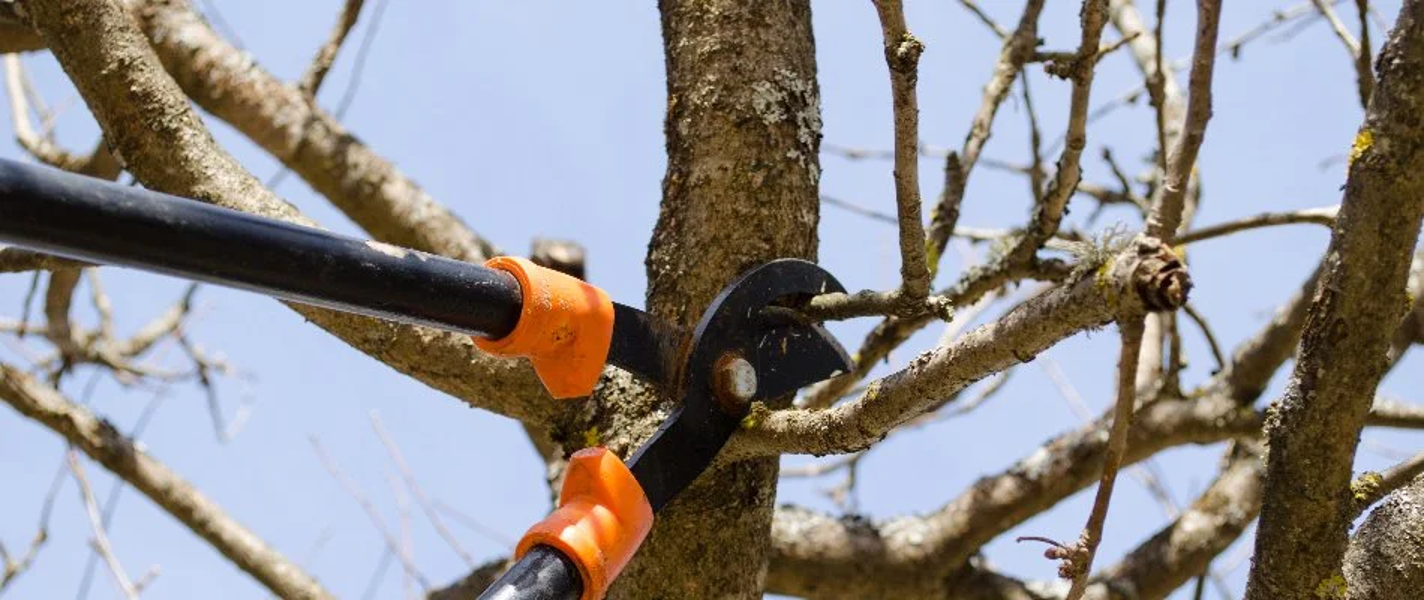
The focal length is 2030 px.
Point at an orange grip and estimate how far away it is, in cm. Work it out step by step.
Location: (556, 327)
Edges: (514, 257), (592, 392)
Apparent size = sqrt((592 - 514)**2 + (392 - 257)**2) = 156 px
Actual size ~ 6.1 cm
Depth = focal length * actual size / apparent size = 2030 * 6.1 / 156 = 79.4 cm
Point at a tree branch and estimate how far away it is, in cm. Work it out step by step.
Location: (975, 354)
Edges: (723, 453), (1177, 264)
Apparent size = sqrt((1177 - 723)**2 + (453 - 264)**2) = 492 px
Actual size ~ 17.5 cm
Depth = focal length * actual size / apparent size = 2030 * 17.5 / 492 = 72.2 cm
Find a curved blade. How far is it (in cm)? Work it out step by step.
Location: (754, 344)
Edges: (643, 491), (817, 266)
Apparent size = sqrt((817 - 643)**2 + (491 - 266)**2) = 284 px
Actual size ~ 11.9 cm
Depth = focal length * actual size / apparent size = 2030 * 11.9 / 284 = 85.1 cm
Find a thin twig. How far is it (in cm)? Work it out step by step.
Location: (1261, 222)
Edges: (1177, 237), (1339, 210)
Apparent size = sqrt((1339 - 1177)**2 + (237 - 210)**2) = 164 px
Actual size ~ 8.8 cm
Depth = focal length * actual size / apparent size = 2030 * 8.8 / 164 = 108.9 cm
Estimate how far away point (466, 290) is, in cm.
75.4
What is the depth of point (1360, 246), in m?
0.697
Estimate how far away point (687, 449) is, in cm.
82.6
